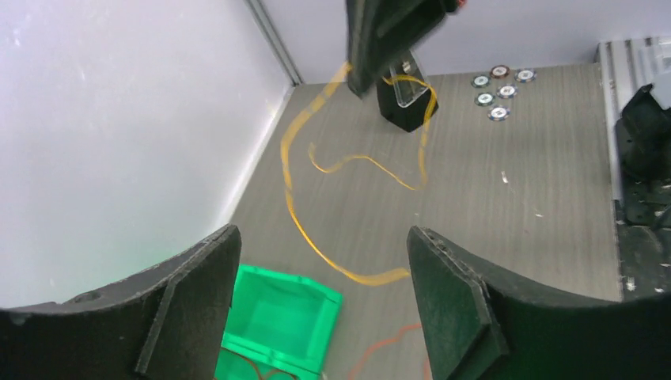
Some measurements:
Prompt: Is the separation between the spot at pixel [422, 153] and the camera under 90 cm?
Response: Yep

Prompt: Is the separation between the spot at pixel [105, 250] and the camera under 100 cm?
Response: Yep

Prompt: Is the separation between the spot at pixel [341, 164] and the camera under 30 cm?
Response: Nope

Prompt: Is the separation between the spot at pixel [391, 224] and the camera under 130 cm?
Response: Yep

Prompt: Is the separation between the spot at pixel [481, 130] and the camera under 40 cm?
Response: Nope

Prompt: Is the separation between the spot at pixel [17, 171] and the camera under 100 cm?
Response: Yep

